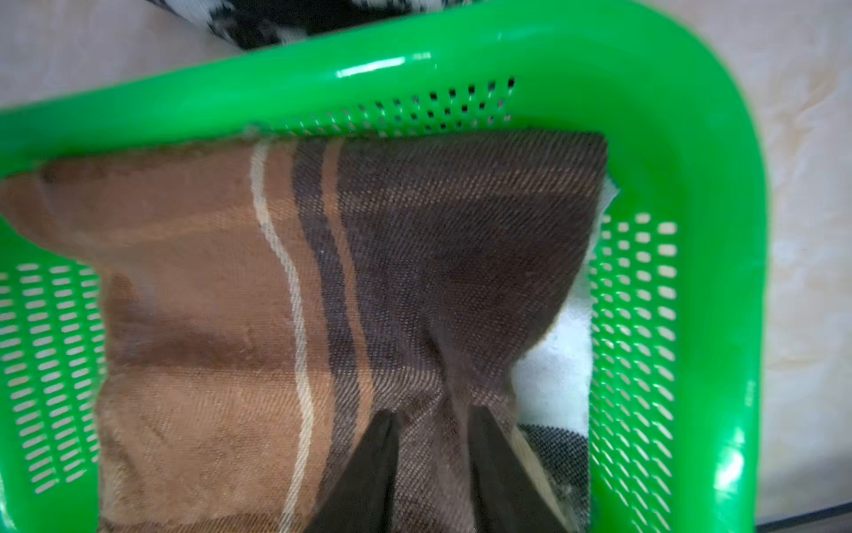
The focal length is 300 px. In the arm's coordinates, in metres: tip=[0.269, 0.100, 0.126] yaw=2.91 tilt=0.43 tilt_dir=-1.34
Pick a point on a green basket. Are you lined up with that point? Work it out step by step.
Green basket: pixel (584, 65)
Going straight down, the gripper lands at: (448, 368)
Error right in the picture ≈ 0.048 m
Error up in the picture ≈ 0.113 m
Picture right, in the arm's axes = (cos(yaw), sin(yaw)) = (cos(2.91), sin(2.91)) = (-0.973, 0.230)
Picture up, in the arm's axes = (-sin(yaw), cos(yaw)) = (-0.230, -0.973)
Move = error right × picture right + error up × picture up = 0.048 × (-0.973, 0.230) + 0.113 × (-0.230, -0.973) = (-0.073, -0.099) m
New position = tip + move = (0.269, 0.100) + (-0.073, -0.099) = (0.196, 0.001) m
Distance to move = √((-0.073)² + (-0.099)²) = 0.123 m
Lined up (within 0.02 m)? 0.123 ≥ 0.02, so no
